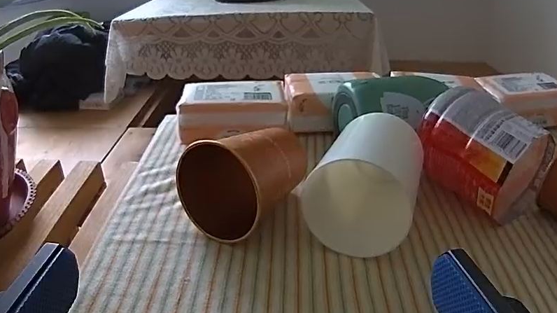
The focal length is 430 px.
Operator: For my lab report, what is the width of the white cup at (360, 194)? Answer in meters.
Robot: 0.069
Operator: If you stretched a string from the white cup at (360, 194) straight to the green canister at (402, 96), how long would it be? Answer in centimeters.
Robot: 14.1
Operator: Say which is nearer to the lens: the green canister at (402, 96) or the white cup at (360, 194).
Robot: white cup
